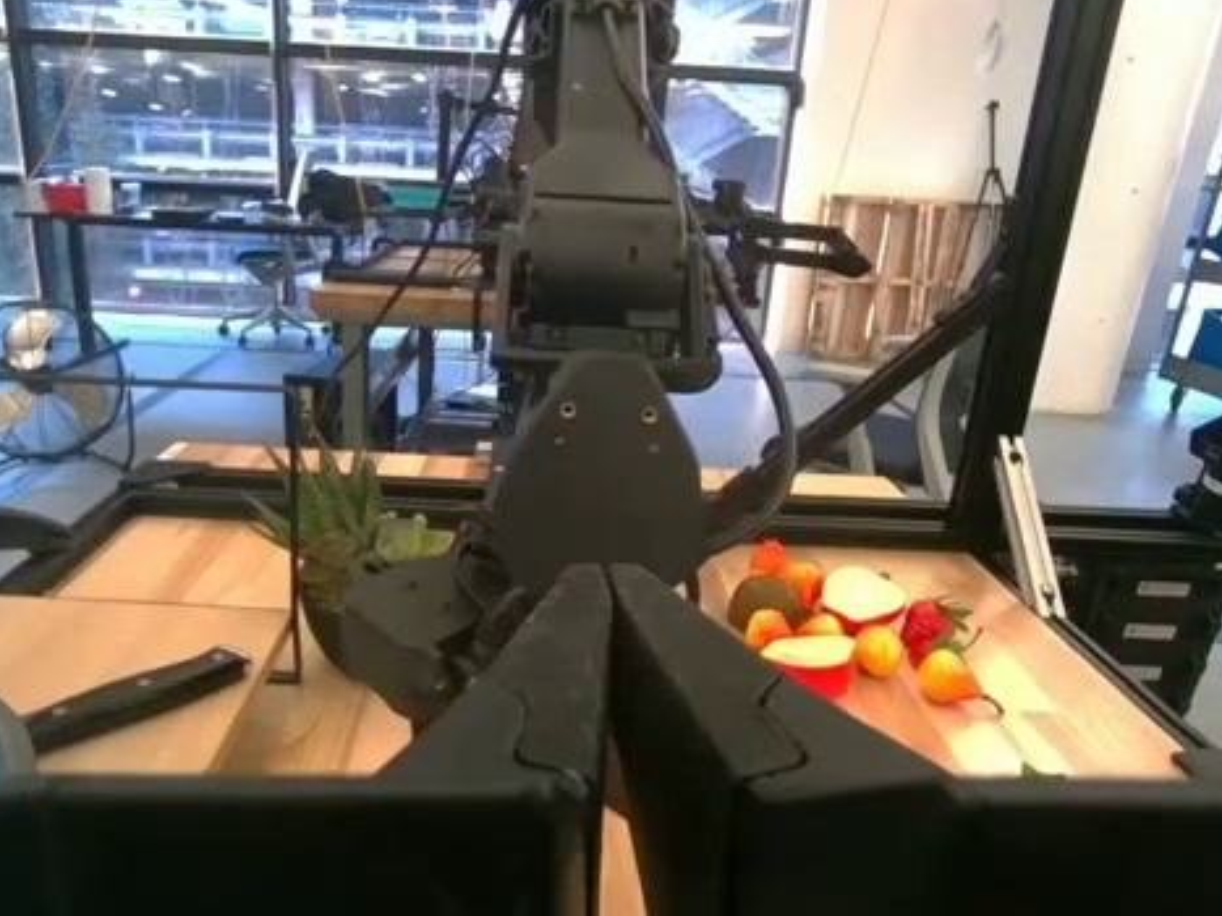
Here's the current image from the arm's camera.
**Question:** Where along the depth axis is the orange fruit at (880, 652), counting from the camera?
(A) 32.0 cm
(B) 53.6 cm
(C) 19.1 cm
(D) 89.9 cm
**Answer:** (B) 53.6 cm

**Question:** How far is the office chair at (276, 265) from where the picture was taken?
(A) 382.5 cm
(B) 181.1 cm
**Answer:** (A) 382.5 cm

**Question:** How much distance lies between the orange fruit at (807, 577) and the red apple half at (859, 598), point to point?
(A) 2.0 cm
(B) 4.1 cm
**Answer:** (B) 4.1 cm

